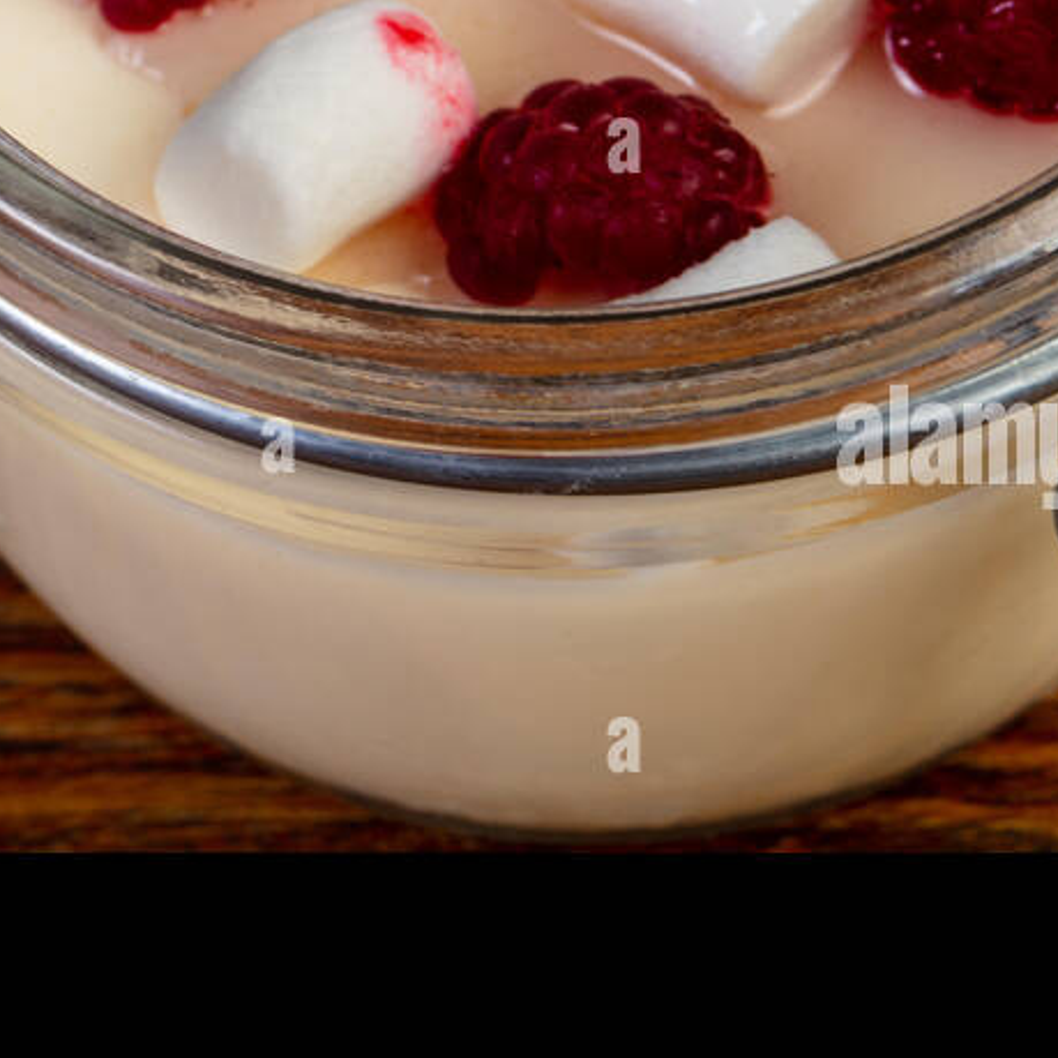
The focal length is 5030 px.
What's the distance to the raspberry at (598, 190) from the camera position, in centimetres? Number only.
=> 26.6
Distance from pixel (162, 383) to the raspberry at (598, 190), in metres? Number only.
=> 0.028
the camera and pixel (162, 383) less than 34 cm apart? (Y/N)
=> Y
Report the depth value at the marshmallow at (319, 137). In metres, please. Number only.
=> 0.267
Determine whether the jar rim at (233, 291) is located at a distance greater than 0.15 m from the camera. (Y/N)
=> Y
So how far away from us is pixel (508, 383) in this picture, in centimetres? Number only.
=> 24.5
